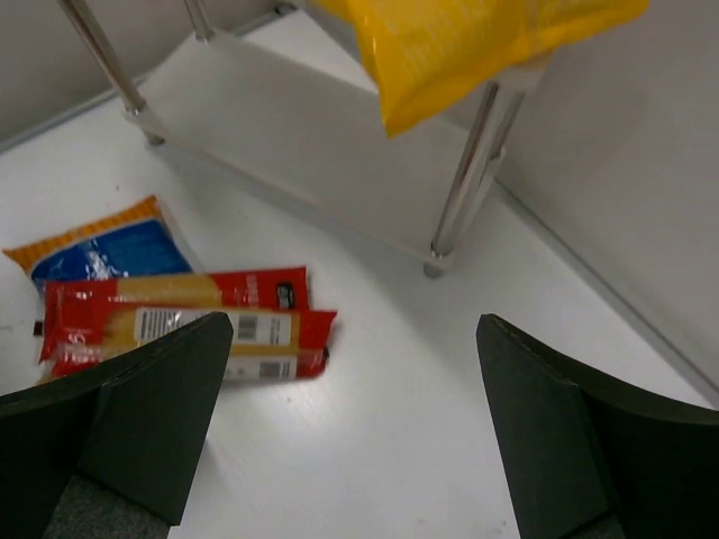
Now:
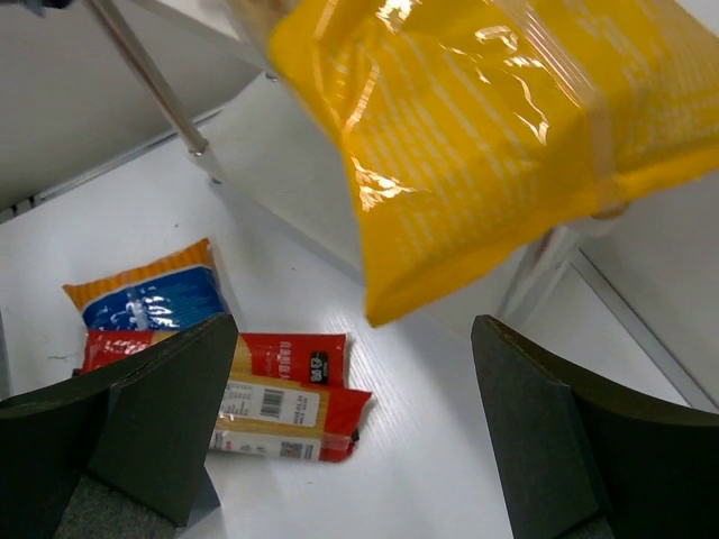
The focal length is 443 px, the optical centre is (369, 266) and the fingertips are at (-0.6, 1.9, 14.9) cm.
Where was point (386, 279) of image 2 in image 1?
[398, 93]
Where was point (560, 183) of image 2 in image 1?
[505, 30]
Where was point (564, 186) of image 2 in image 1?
[508, 33]
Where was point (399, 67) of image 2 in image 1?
out of view
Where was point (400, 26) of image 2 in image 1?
out of view
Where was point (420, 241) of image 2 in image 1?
[419, 65]
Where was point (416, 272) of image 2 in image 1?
[417, 89]
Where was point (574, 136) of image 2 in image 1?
out of view
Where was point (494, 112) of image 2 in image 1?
out of view
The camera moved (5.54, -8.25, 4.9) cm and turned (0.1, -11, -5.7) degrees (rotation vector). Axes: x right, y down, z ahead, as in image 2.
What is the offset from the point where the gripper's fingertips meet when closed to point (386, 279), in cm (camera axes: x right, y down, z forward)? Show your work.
Match in image 1: (398, 93)
Lens distortion: small
With the camera's turn undone = (398, 93) rotated by (-0.1, 11, 5.7) degrees = (503, 96)
Parallax in y = 96 - 279 = -183 px
Pixels from centre = 96 - 266 = -170 px
Depth = (focal length × move down - pixels from centre × move ahead) / parallax = (443 × (-8.25) - (-170) × 4.9) / (-183) = (-3654.75 - (-833)) / (-183) = -2821.75 / (-183) = 15.4 cm
Right of the camera = (x - centre x) × depth / focal length = (386 - 369) × 15.4 / 443 = 0.6 cm
Down from the camera = (y - centre y) × depth / focal length = (279 - 266) × 15.4 / 443 = 0.5 cm
Offset = (right, down, depth) - fingertips = (0.6, 0.5, 15.4) - (-0.6, 1.9, 14.9) = (1.2, -1.4, 0.5) cm
Between the fingers? maybe
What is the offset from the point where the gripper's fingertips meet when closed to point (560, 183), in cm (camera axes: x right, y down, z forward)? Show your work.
Match in image 1: (505, 30)
Lens distortion: small
With the camera's turn undone = (505, 30) rotated by (-0.1, 11, 5.7) degrees = (631, 30)
Parallax in y = 30 - 183 = -153 px
Pixels from centre = 30 - 266 = -236 px
Depth = (focal length × move down - pixels from centre × move ahead) / parallax = (443 × (-8.25) - (-236) × 4.9) / (-153) = (-3654.75 - (-1156.4)) / (-153) = -2498.35 / (-153) = 16.3 cm
Right of the camera = (x - centre x) × depth / focal length = (560 - 369) × 16.3 / 443 = 7.0 cm
Down from the camera = (y - centre y) × depth / focal length = (183 - 266) × 16.3 / 443 = -3.1 cm
Offset = (right, down, depth) - fingertips = (7.0, -3.1, 16.3) - (-0.6, 1.9, 14.9) = (7.6, -5.0, 1.4) cm
Between the fingers? no
